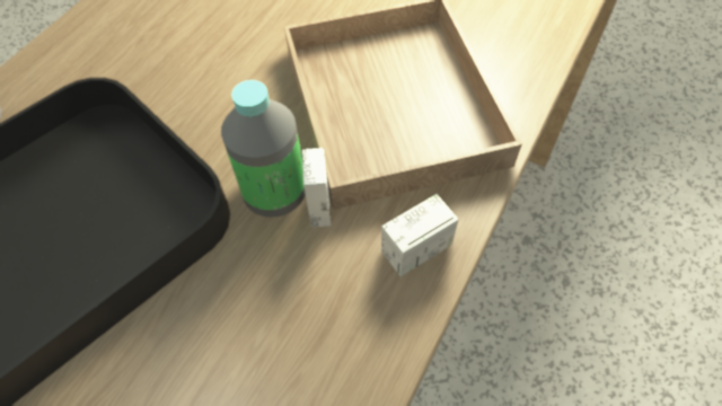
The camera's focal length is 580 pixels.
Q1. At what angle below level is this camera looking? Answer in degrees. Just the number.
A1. 57

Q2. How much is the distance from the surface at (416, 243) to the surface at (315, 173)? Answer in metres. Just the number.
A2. 0.113

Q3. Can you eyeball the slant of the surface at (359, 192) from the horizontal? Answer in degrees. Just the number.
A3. 90

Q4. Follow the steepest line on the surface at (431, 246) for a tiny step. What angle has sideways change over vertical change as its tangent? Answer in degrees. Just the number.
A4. 0

